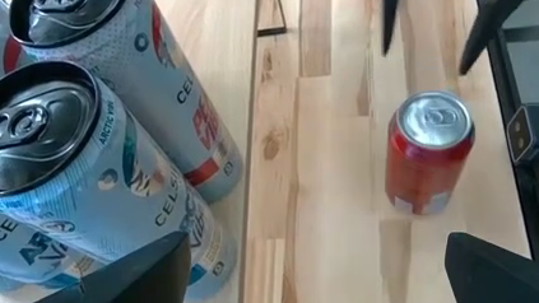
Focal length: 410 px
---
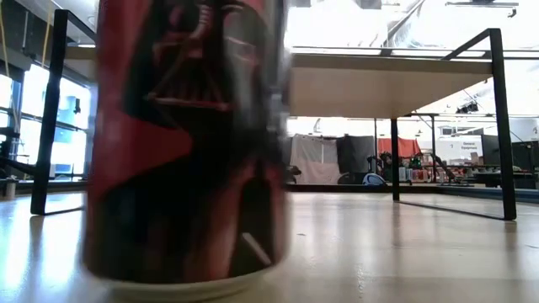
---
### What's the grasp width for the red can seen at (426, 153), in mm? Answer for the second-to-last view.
About 61mm.

